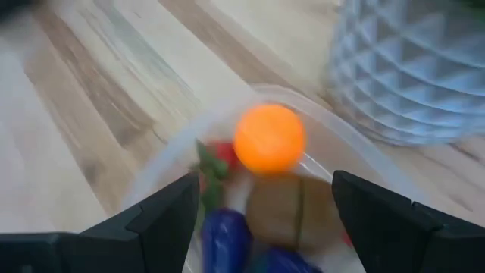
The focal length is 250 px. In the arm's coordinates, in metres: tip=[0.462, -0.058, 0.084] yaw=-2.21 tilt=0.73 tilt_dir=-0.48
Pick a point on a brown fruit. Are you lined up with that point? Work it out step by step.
Brown fruit: pixel (292, 214)
Where the gripper would land if it went straight down: (270, 195)
Gap right in the picture ≈ 0.013 m
Gap up in the picture ≈ -0.012 m
Picture right, in the arm's axes = (cos(yaw), sin(yaw)) = (cos(-2.21), sin(-2.21)) = (-0.597, -0.803)
Picture up, in the arm's axes = (-sin(yaw), cos(yaw)) = (0.803, -0.597)
Move = gap right × picture right + gap up × picture up = 0.013 × (-0.597, -0.803) + (-0.012) × (0.803, -0.597) = (-0.017, -0.003) m
New position = tip + move = (0.462, -0.058) + (-0.017, -0.003) = (0.445, -0.061) m
Distance to move = √((-0.017)² + (-0.003)²) = 0.017 m
Lined up (within 0.02 m)? 0.017 < 0.02, so yes
